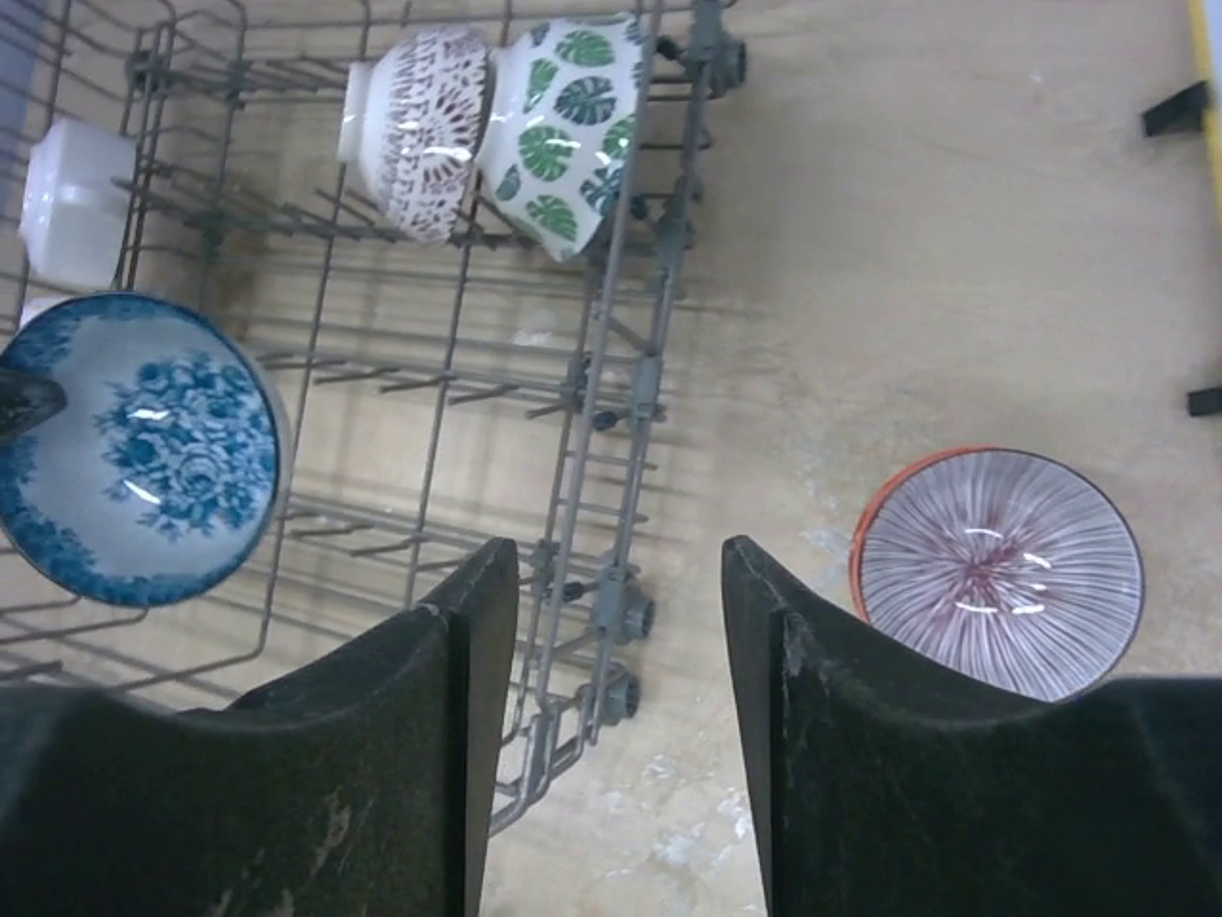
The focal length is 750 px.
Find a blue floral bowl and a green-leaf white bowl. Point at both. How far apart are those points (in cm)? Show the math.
Blue floral bowl: pixel (138, 497), depth ≈ 31.6 cm
Green-leaf white bowl: pixel (562, 123), depth ≈ 32.9 cm
Gap in the image plane ≈ 24.3 cm
Depth gap = 32.9 - 31.6 = 1.3 cm
Distance = √(gap in the image plane² + depth gap²) = √(24.3² + 1.3²) = 24.3 cm
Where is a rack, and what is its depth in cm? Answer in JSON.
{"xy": [384, 339], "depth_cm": 53.0}
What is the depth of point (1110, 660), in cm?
30.7
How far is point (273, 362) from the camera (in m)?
0.561
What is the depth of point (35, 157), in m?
0.473
